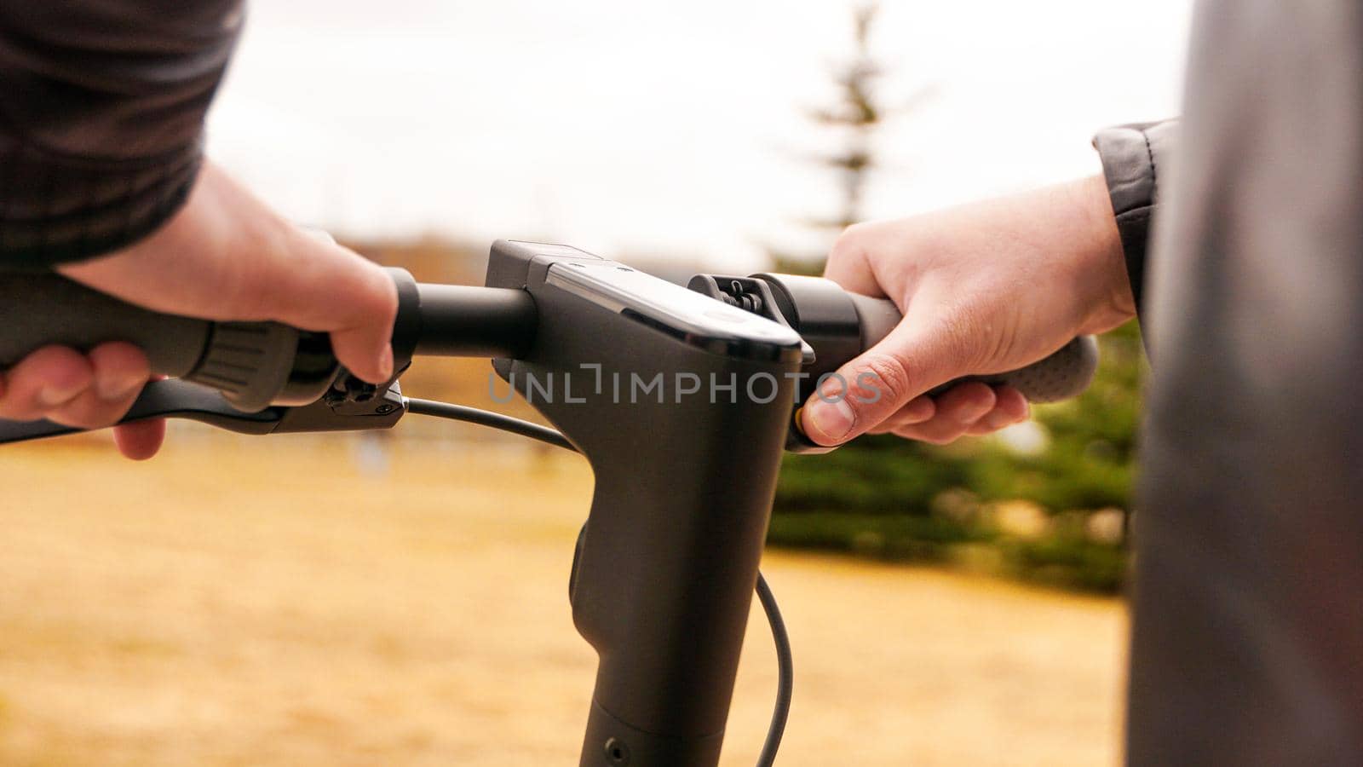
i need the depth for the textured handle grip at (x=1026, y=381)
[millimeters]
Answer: 703 mm.
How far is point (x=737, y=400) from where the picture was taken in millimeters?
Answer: 504 mm.
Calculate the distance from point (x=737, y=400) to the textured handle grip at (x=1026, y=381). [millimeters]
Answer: 234 mm.
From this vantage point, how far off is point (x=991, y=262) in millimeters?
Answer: 706 mm.
